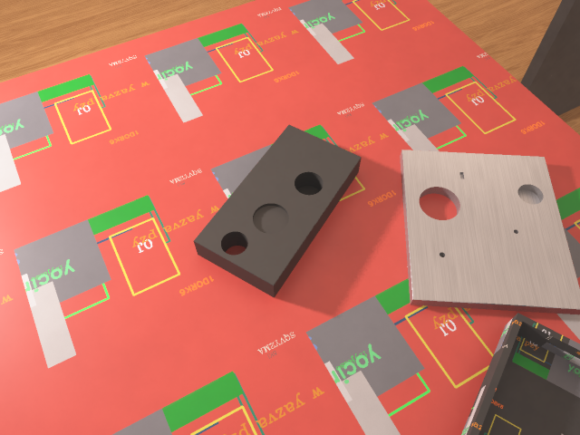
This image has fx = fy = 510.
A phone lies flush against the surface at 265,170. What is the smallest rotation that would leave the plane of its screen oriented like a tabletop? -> 0°
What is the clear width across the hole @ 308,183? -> 3.2 cm
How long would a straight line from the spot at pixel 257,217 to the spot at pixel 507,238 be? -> 26.7 cm
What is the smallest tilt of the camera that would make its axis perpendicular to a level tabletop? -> 33°
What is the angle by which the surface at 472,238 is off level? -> 0°
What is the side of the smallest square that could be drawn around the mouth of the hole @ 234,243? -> 2.8 cm
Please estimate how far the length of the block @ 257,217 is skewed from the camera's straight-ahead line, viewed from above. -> 31°
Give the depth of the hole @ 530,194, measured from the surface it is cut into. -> 1.0 cm
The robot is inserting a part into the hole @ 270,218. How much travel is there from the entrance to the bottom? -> 0.4 cm
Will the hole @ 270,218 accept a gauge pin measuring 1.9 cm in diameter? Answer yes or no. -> yes
